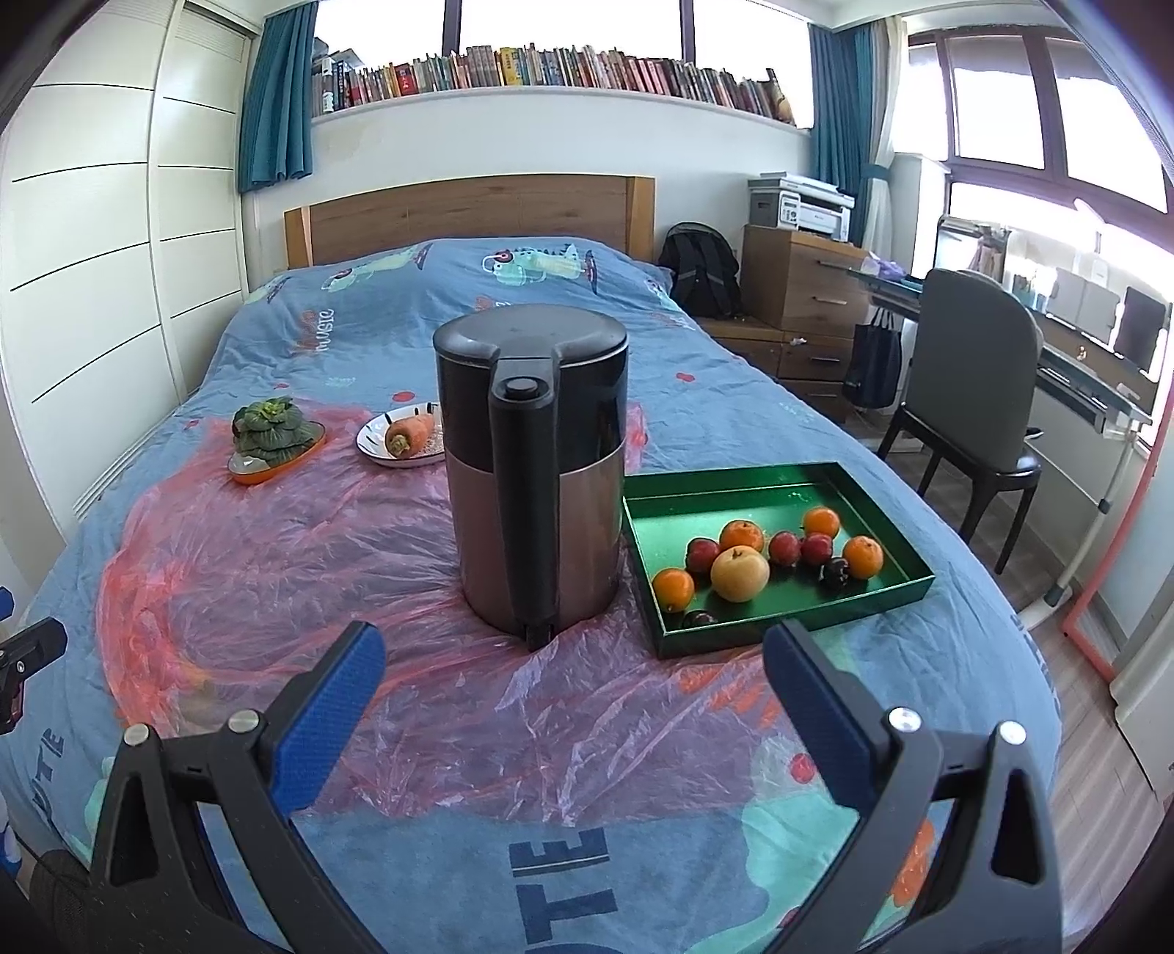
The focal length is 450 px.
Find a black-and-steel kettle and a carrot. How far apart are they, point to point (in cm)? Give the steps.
Black-and-steel kettle: pixel (532, 379), depth ~ 20.8 cm
Carrot: pixel (405, 439), depth ~ 51.7 cm
Offset across the image ~ 18.3 cm
Depth offset = 51.7 - 20.8 = 30.9 cm
Total distance = sqrt(offset across the image**2 + depth offset**2) = sqrt(18.3**2 + 30.9**2) = 35.9 cm
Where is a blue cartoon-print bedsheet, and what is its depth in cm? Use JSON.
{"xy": [446, 856], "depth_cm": 20.3}
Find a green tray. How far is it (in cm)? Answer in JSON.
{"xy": [666, 508], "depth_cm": 49.6}
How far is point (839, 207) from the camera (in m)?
1.43
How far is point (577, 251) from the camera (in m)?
1.38
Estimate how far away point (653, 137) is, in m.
1.46
